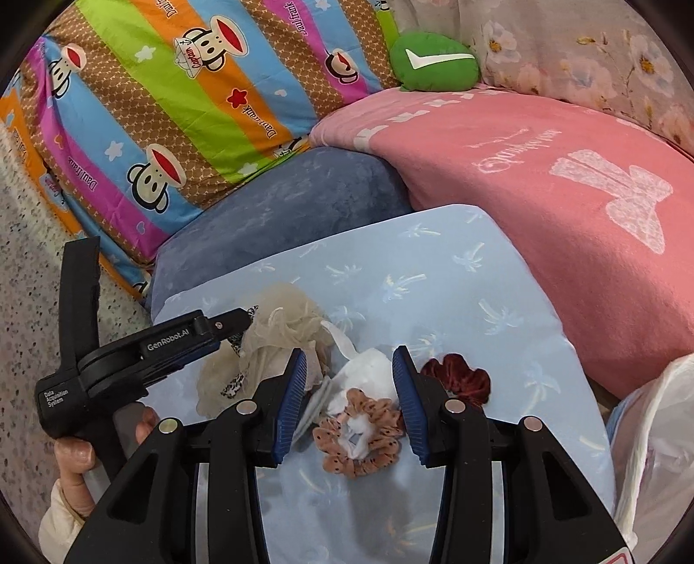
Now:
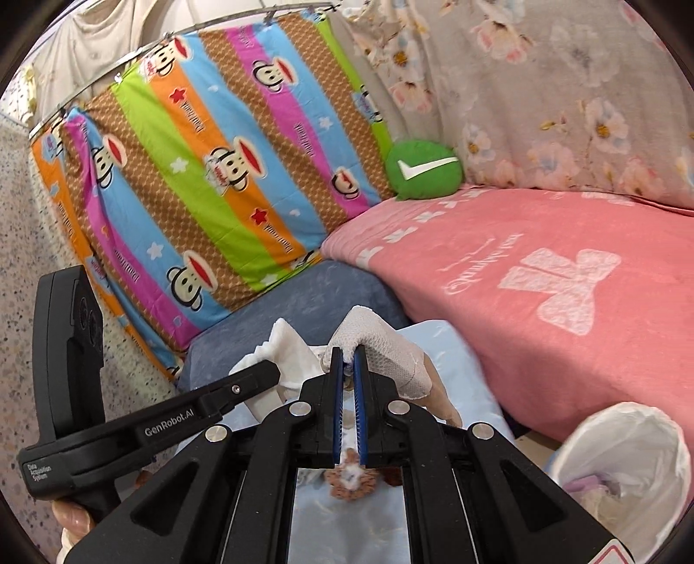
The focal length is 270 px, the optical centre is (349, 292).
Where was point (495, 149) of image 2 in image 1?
[521, 52]
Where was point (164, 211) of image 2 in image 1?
[125, 104]
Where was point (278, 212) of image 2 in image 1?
[261, 92]
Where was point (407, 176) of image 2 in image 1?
[414, 65]
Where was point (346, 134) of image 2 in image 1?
[346, 17]
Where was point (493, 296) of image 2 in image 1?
[546, 182]
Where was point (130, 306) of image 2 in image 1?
[88, 220]
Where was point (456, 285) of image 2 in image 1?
[492, 164]
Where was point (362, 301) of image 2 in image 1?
[360, 185]
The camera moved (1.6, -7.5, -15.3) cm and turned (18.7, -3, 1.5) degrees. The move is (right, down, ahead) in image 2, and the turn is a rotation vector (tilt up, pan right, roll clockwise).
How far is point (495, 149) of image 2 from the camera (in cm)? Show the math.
Match in image 1: (521, 52)
Lens distortion: too large to triangulate
Depth by eye ≈ 82.6 cm
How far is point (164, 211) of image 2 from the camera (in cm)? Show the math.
Match in image 1: (125, 104)
Lens distortion: too large to triangulate
Depth by eye ≈ 75.0 cm
